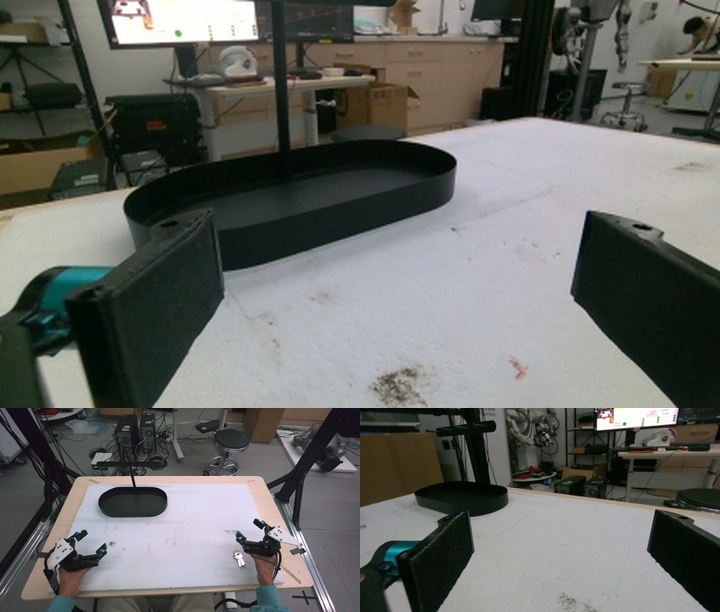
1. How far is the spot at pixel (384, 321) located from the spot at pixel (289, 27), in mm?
From the spot at pixel (384, 321) to the spot at pixel (289, 27) it is 1892 mm.
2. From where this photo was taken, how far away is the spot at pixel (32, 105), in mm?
From the lens, the spot at pixel (32, 105) is about 2088 mm away.
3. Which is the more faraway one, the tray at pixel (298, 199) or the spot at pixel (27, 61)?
Measured from the camera, the farther of the tray at pixel (298, 199) and the spot at pixel (27, 61) is the spot at pixel (27, 61).
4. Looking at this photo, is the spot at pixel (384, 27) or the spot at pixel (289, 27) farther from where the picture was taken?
For the spot at pixel (384, 27) versus the spot at pixel (289, 27), the deeper object is the spot at pixel (384, 27).
